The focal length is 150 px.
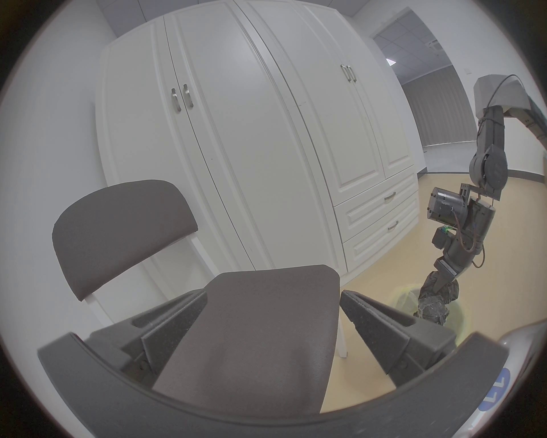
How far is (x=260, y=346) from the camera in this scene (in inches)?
6.75

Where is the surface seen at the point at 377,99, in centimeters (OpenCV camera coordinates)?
(59.8, -68.7, 58.0)

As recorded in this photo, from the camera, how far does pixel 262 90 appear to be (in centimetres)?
44.8

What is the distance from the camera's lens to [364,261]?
72.1cm

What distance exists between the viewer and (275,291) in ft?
0.93

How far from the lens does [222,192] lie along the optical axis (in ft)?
1.59

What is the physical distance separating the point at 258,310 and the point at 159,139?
0.59m

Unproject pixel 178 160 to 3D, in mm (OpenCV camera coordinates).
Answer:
(-319, -198, 426)

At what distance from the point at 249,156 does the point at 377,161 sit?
644 mm

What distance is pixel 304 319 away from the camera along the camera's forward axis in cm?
19.5

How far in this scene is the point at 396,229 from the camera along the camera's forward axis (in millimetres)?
755

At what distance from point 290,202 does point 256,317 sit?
1.346 feet

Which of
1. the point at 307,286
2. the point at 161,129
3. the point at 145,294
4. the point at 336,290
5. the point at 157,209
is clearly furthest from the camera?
the point at 145,294

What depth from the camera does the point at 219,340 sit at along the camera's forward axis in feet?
0.66

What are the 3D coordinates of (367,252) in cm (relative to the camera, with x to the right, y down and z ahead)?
(51.7, 18.1, 71.0)

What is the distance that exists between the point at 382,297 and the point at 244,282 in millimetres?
645

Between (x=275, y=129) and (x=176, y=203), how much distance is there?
420 millimetres

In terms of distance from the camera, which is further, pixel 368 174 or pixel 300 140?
pixel 368 174

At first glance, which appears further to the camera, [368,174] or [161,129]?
[368,174]

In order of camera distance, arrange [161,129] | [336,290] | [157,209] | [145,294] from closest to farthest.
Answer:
[336,290], [157,209], [161,129], [145,294]

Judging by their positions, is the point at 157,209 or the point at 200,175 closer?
the point at 157,209

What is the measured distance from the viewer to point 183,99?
383 millimetres

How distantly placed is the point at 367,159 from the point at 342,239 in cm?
41.2
